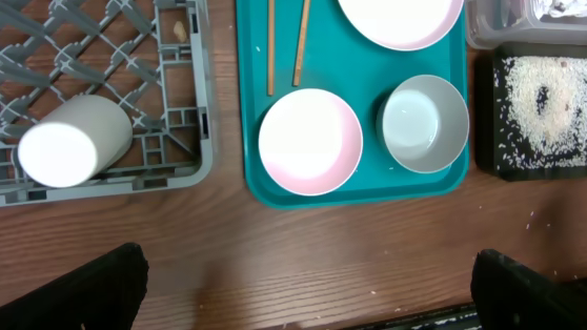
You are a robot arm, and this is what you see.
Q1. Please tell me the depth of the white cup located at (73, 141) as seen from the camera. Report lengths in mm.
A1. Approximately 271 millimeters.

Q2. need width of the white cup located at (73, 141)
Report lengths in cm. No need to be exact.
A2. Around 6 centimeters across.

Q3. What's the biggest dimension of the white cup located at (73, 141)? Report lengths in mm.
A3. 100 millimeters or so.

